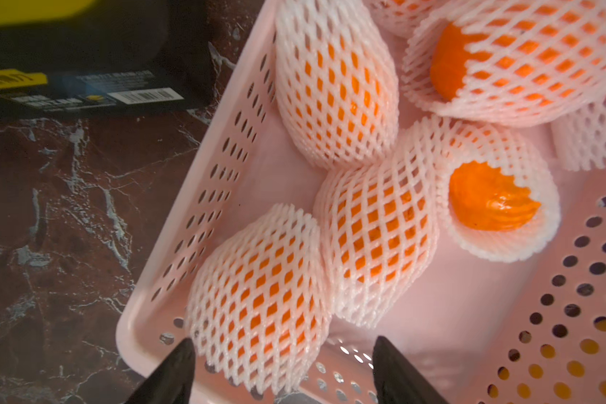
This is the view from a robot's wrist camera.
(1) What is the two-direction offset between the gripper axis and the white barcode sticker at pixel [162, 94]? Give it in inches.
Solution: It's 3.1 in to the left and 3.1 in up.
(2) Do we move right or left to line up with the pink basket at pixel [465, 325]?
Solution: Right, judging by the image.
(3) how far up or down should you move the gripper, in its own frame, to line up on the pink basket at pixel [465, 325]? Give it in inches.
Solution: The up/down offset of the pink basket at pixel [465, 325] from the tool axis, in gripper coordinates, is 3.1 in down.
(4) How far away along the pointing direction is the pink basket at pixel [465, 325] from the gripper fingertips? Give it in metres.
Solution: 0.073 m or so.
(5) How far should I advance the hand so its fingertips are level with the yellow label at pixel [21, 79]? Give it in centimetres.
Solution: Roughly 8.0 cm.
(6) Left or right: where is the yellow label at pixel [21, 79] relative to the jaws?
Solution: I'm going with left.
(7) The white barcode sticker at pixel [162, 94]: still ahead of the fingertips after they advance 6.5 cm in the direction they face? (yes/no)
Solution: Yes.
